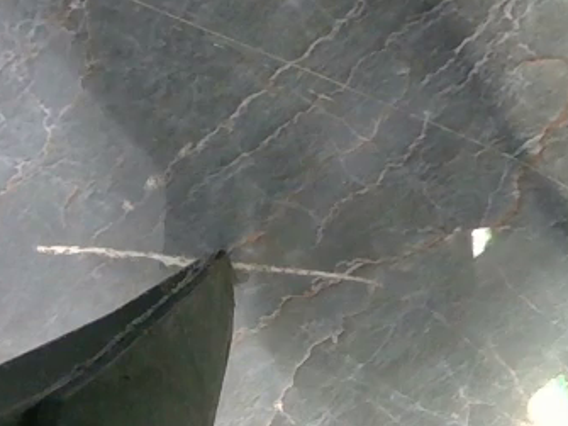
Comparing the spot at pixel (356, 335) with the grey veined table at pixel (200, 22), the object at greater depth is the spot at pixel (356, 335).
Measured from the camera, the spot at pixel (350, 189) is 15 centimeters away.
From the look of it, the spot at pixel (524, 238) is 15 centimeters from the camera.
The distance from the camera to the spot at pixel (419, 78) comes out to 14 centimeters.
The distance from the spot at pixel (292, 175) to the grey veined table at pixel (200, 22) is 3 centimeters.
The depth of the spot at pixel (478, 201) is 15 centimeters.
